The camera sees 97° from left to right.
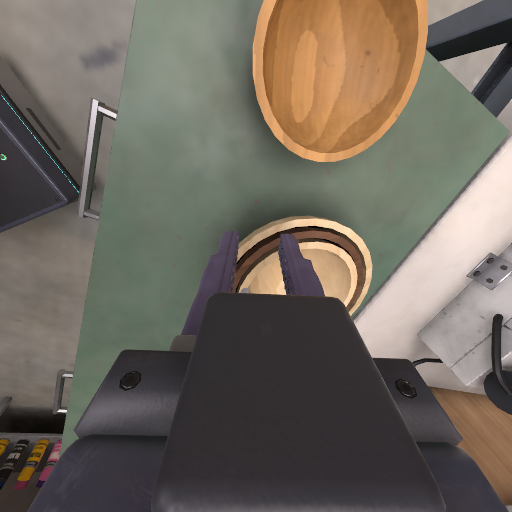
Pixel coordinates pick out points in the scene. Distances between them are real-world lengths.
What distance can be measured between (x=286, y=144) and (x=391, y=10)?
4.58 inches

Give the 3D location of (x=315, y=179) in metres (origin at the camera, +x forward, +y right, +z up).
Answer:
(0.246, 0.065, 0.084)

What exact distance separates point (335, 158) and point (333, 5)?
10.7cm

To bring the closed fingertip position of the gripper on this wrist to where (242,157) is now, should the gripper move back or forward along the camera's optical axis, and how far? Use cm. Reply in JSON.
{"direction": "forward", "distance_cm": 5.4}

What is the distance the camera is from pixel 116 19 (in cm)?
77.1

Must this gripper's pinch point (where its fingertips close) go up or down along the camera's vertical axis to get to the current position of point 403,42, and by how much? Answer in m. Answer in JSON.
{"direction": "up", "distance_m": 0.151}

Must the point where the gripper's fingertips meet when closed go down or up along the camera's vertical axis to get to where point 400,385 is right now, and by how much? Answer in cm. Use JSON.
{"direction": "down", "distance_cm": 4.2}

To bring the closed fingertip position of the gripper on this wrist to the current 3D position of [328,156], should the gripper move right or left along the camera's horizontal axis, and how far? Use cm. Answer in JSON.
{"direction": "right", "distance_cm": 6.0}

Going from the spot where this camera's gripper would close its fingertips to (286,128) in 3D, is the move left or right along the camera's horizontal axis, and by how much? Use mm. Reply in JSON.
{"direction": "right", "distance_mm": 24}

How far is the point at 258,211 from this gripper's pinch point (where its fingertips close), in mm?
94

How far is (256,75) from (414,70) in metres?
0.122

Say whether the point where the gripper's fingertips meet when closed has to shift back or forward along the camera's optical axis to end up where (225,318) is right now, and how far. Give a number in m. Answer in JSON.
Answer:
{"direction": "back", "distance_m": 0.125}

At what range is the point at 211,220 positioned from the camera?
25.0cm

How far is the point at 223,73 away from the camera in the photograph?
0.616 feet

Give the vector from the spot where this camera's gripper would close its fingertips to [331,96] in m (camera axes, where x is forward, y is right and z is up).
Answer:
(0.035, 0.066, 0.134)

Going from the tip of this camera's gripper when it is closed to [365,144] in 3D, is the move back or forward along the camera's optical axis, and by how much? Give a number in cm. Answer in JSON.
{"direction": "forward", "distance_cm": 2.3}

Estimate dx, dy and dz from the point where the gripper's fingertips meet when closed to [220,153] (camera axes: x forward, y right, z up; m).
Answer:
(0.049, -0.037, 0.089)

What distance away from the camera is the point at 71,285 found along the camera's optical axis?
4.065 ft

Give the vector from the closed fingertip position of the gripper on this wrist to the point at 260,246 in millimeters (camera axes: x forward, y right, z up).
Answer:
(35, 2, -1)

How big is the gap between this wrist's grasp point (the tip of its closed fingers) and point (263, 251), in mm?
36
